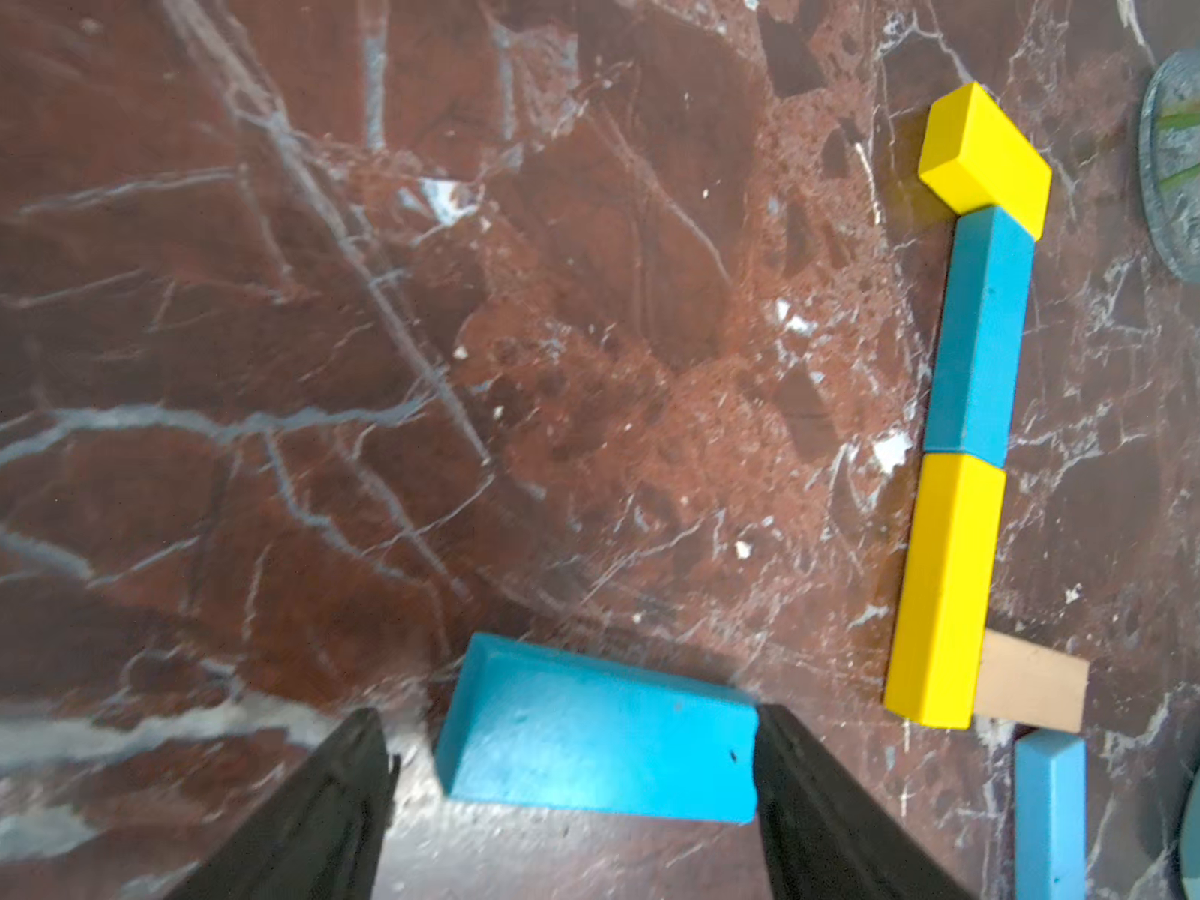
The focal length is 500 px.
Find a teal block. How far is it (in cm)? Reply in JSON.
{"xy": [1048, 751], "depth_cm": 21.9}
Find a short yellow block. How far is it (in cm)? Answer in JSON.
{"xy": [983, 166], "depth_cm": 18.5}
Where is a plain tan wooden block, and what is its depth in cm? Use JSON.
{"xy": [1033, 679], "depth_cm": 20.6}
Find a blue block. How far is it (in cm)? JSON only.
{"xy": [568, 733], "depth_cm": 11.5}
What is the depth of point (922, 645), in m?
0.18
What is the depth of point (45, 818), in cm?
8.8
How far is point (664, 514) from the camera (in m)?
0.14
